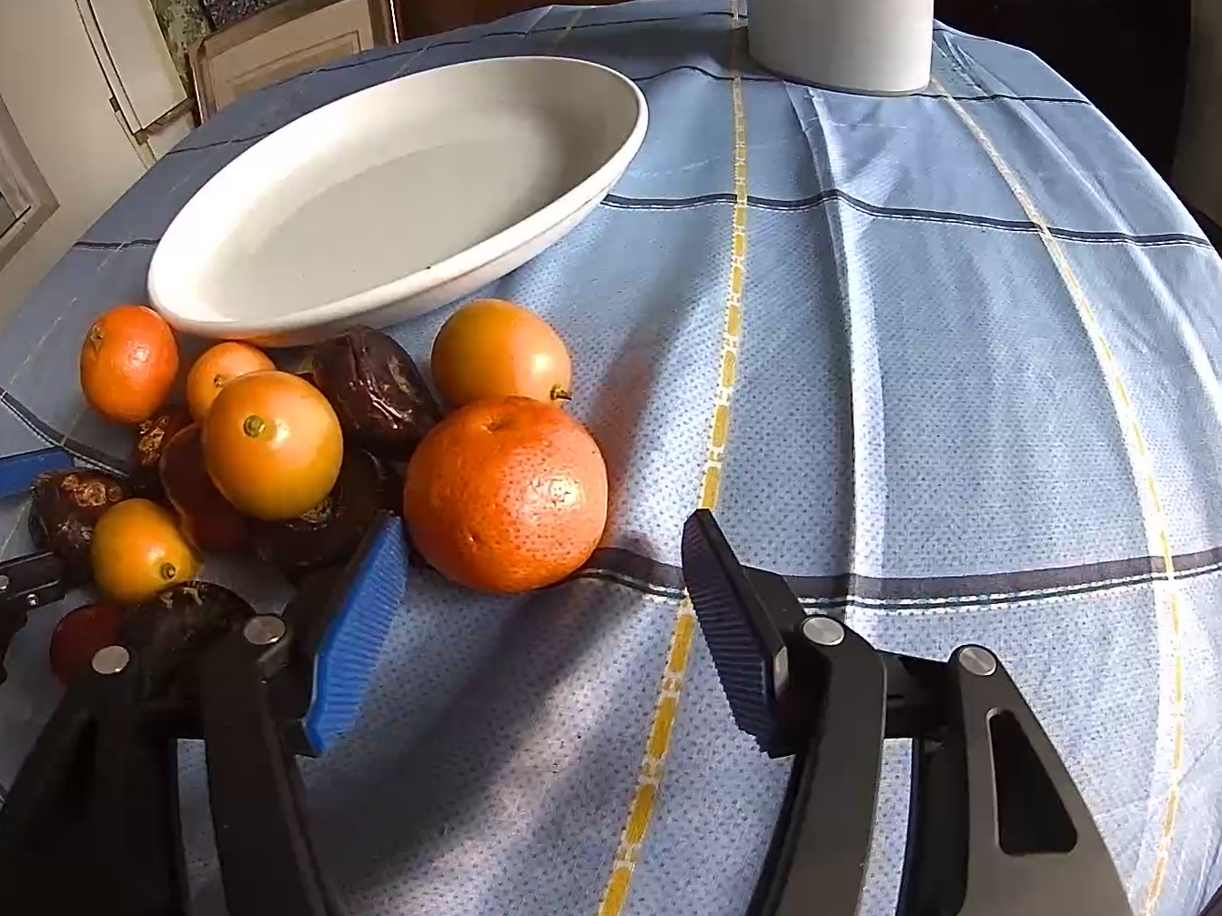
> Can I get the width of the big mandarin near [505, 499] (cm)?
4.5 cm
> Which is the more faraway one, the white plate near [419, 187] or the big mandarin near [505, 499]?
the white plate
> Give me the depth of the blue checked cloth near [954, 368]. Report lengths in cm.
14.4 cm
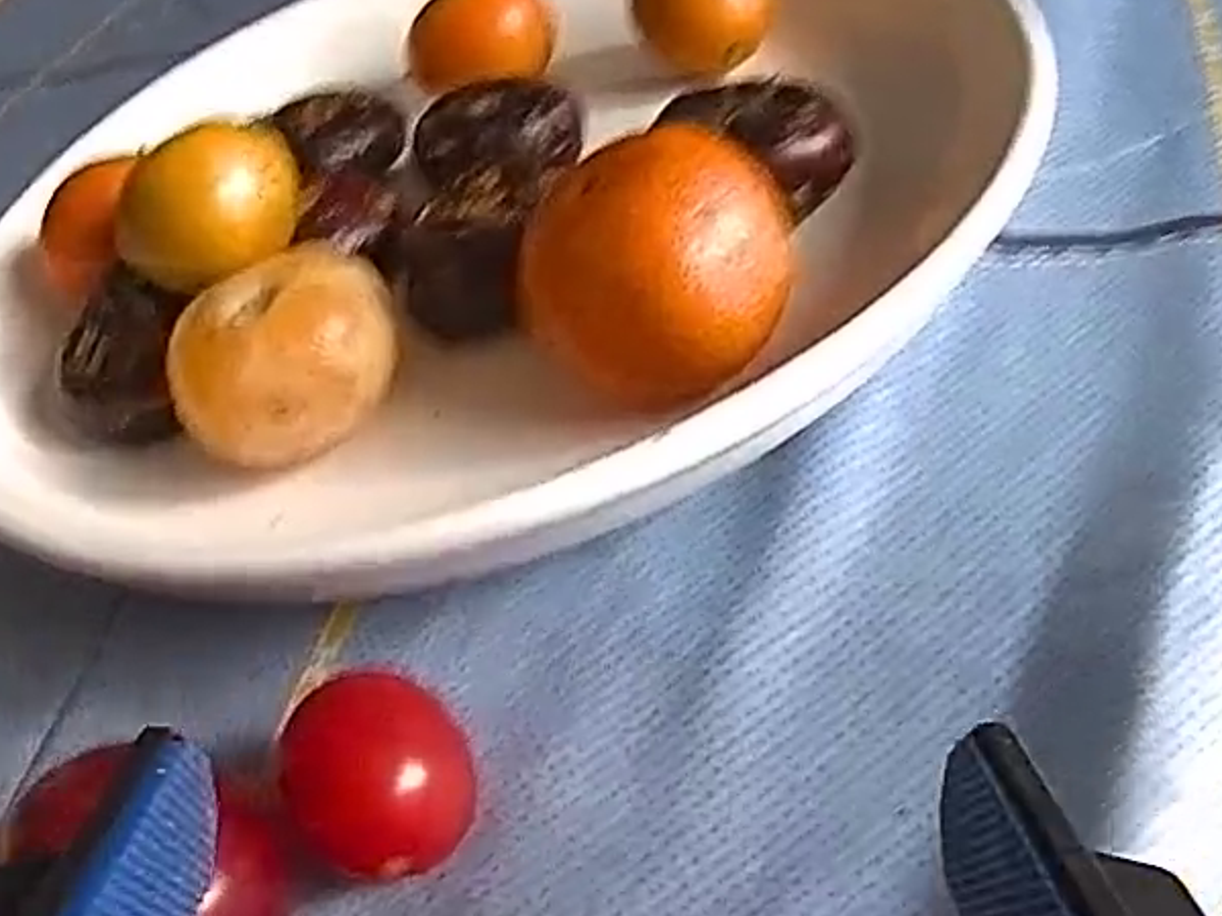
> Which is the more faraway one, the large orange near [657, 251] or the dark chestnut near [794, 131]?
the dark chestnut
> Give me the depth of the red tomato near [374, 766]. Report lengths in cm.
16.2 cm
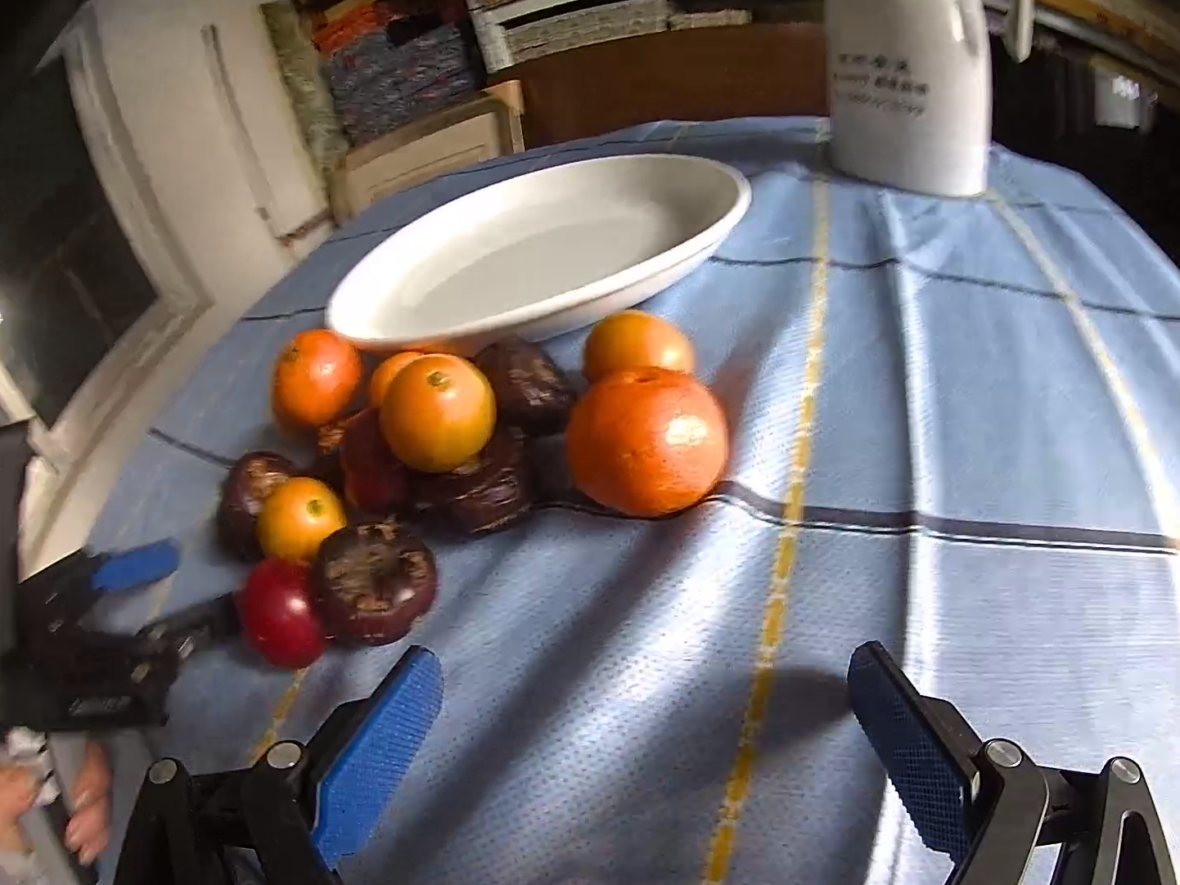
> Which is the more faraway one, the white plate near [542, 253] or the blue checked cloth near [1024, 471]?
the white plate
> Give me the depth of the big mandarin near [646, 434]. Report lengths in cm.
13.2 cm
